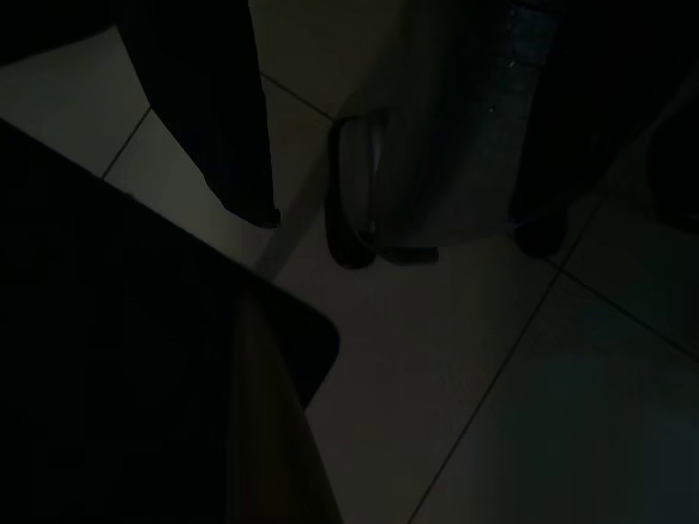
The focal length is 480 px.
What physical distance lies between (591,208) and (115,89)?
25.72 inches

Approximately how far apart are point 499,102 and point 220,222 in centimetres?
51.4

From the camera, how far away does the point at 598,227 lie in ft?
2.120

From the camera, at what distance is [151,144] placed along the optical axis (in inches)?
24.48

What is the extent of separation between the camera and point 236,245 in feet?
2.044

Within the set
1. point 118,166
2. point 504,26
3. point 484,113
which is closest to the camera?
point 504,26

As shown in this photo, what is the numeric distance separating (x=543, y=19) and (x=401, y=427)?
0.608 metres

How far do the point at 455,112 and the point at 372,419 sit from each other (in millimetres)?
523

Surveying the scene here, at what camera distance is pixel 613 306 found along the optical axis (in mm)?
649

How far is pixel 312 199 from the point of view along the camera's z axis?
624mm

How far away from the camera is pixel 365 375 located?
632mm

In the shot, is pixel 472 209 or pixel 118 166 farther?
pixel 118 166

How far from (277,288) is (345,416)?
0.195m

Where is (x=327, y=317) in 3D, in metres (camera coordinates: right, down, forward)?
(-0.028, 0.073, 0.629)

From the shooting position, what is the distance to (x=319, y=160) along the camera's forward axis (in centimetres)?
62.5

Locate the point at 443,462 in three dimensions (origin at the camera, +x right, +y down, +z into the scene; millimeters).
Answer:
(128, 275, 643)

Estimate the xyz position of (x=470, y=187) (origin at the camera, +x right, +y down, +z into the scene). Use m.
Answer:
(0.056, -0.034, 0.220)

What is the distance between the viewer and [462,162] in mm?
207

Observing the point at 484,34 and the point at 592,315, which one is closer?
the point at 484,34

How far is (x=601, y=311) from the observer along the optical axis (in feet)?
2.127

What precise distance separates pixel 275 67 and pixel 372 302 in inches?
13.04

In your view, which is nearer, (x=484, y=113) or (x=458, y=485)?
(x=484, y=113)

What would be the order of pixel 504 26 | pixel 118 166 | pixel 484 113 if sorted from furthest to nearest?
pixel 118 166 > pixel 484 113 > pixel 504 26
